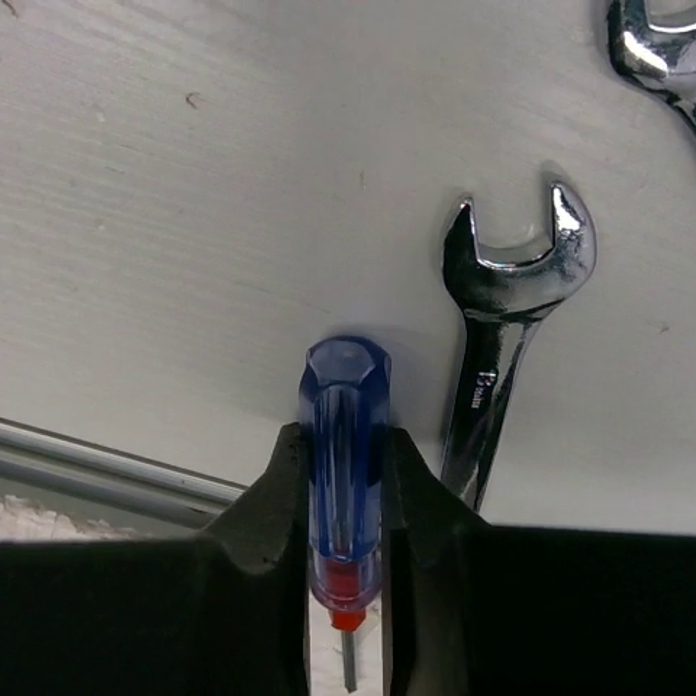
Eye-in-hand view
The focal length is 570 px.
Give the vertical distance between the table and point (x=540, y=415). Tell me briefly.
It's 0.0 inches up.
